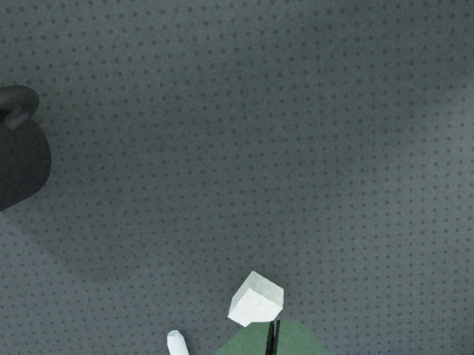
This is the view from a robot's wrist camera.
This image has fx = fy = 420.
How far does the plug sit to either side of the jaws?
1) left 0.088 metres
2) right 0.088 metres
1)
Distance and direction, both horizontal and vertical, from the gripper's aim to the point at <51, 155>?
1) left 0.167 metres; up 0.045 metres
2) right 0.167 metres; down 0.045 metres
3) left 0.167 metres; down 0.045 metres
4) right 0.167 metres; up 0.045 metres
1)
Left/right offset of the cube near <256, 300> with respect to the end effector?
1) right 0.023 metres
2) left 0.023 metres
2)
Advance the TCP 0.1 metres along its approach direction: would it remain short of the cube near <256, 300>?
1) Yes
2) No
1)
How far does the arm still need to advance before the fingertips are even with the plug?
1) 0.187 metres
2) 0.319 metres
1)
